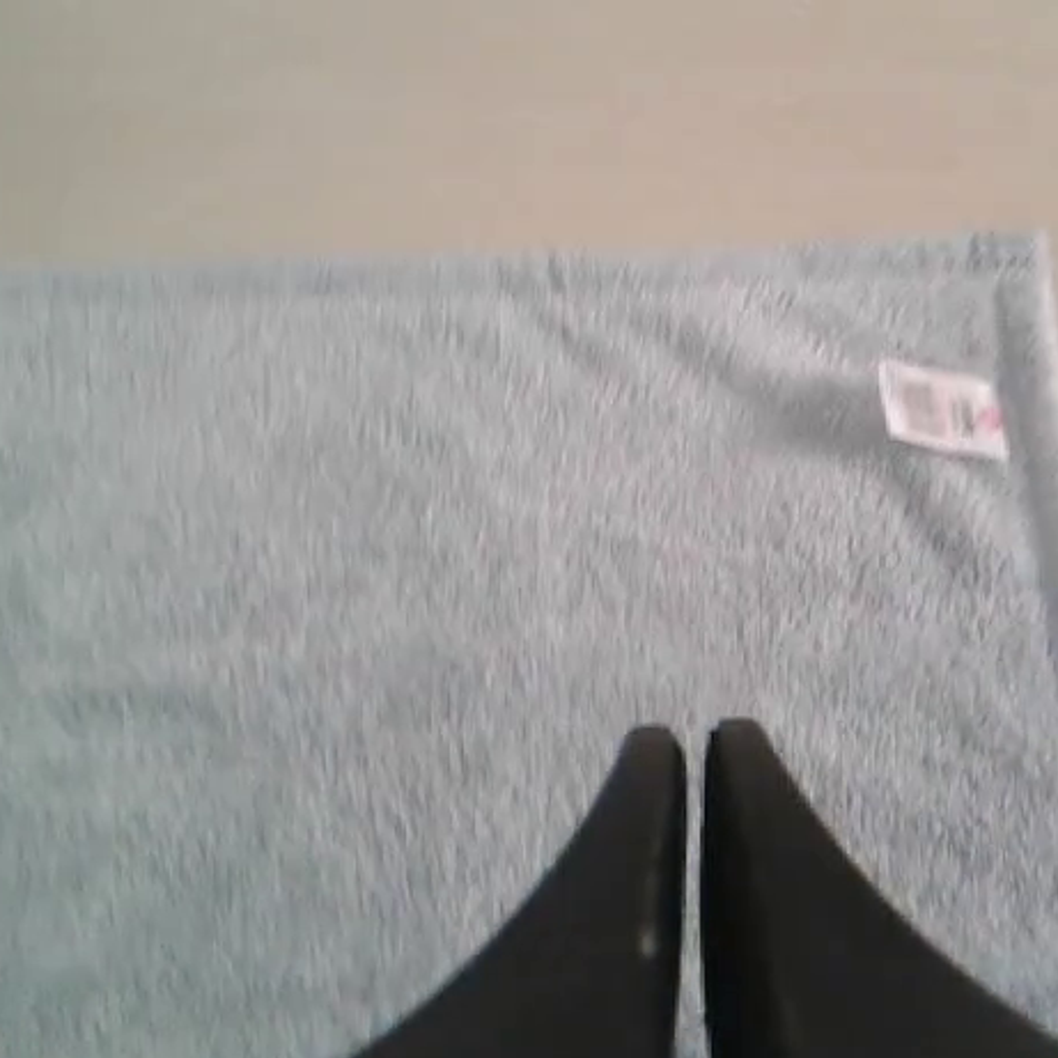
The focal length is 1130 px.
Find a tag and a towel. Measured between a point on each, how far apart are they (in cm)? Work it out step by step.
Tag: at (942, 411), depth ≈ 38.2 cm
Towel: at (345, 549), depth ≈ 36.6 cm
Difference across the image ≈ 20.2 cm
Depth difference = 38.2 − 36.6 = 1.6 cm
Distance = √(difference across the image² + depth difference²) = √(20.2² + 1.6²) = 20.3 cm
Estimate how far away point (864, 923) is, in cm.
8.0
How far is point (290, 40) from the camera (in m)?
0.49
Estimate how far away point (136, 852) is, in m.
0.32
